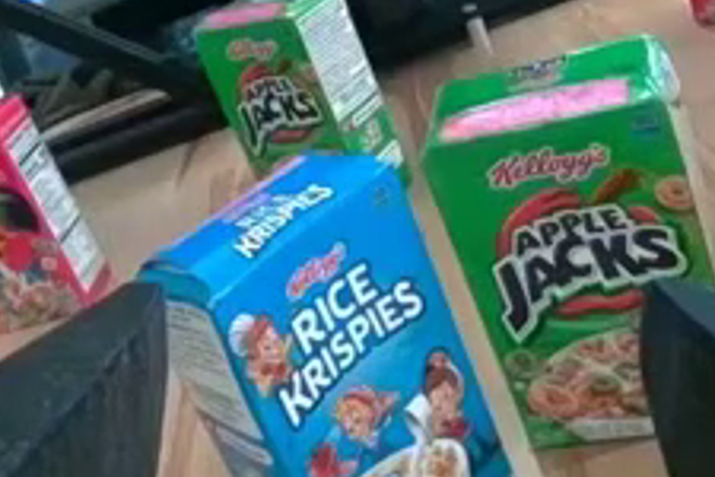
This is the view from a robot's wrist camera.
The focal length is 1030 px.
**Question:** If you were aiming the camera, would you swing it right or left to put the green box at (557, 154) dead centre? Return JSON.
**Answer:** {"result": "right"}

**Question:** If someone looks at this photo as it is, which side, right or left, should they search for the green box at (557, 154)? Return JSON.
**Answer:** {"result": "right"}

